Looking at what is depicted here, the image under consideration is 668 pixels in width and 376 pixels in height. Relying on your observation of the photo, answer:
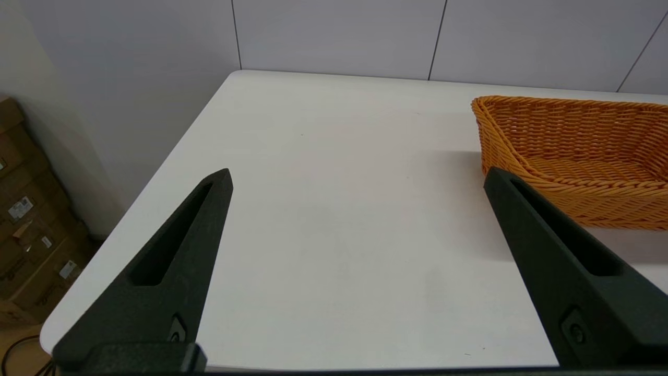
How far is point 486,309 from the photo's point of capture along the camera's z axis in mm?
311

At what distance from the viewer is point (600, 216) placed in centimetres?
38.2

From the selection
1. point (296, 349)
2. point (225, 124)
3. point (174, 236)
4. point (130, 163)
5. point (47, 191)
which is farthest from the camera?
point (47, 191)

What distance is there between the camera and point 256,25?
2.178 ft

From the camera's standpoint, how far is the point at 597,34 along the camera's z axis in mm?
672

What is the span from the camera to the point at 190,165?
44.9cm

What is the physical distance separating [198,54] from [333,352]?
670mm

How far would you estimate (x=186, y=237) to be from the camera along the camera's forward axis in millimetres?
87

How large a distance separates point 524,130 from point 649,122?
182 millimetres

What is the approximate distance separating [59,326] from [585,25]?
92.5 centimetres

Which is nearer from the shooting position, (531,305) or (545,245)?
(545,245)

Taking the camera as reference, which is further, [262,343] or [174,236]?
[262,343]

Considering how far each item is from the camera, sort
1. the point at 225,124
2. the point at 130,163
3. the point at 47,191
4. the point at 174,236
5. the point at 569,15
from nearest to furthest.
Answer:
1. the point at 174,236
2. the point at 225,124
3. the point at 569,15
4. the point at 130,163
5. the point at 47,191

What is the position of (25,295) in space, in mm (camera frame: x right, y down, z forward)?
(-889, 292, 948)

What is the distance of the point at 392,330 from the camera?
0.951ft

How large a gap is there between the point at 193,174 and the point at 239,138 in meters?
0.101

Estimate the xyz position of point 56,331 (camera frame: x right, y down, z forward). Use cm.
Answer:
(-22.5, 11.1, 26.6)

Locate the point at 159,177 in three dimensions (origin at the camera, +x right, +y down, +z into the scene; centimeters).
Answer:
(-22.6, -1.9, 42.3)

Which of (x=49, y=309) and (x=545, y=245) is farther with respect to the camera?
(x=49, y=309)

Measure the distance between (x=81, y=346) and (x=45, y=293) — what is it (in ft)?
4.274

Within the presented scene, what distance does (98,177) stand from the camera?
1.026 meters

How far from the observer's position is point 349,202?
0.412 metres

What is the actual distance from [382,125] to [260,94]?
237mm
